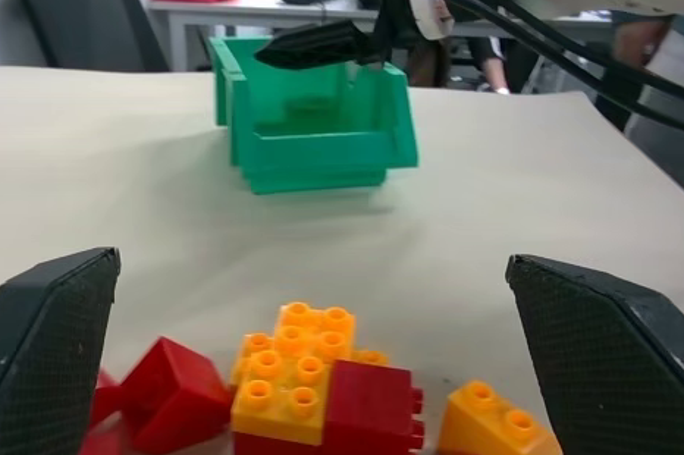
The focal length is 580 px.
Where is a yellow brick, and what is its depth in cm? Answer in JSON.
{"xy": [282, 391], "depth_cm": 20.8}
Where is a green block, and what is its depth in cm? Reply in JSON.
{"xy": [354, 138], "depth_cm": 39.2}
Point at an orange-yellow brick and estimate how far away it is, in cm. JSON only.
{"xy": [488, 427], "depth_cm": 19.7}
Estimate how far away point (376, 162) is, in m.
0.397
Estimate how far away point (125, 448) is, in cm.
21.3
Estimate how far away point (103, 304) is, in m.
0.093
